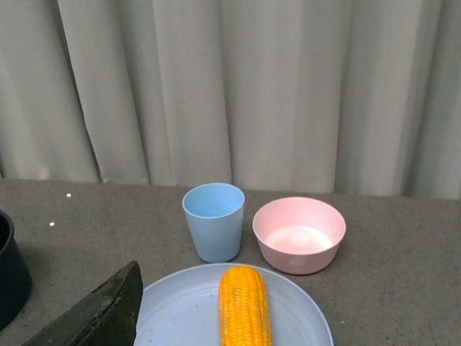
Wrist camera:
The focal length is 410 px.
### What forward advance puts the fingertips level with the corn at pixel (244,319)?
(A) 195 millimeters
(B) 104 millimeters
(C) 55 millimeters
A

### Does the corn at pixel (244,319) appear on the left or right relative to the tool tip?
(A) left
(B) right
A

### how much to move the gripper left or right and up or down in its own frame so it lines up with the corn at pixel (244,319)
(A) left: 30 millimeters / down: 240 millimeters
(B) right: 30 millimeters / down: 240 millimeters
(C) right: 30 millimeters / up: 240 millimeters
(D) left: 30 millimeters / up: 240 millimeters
A

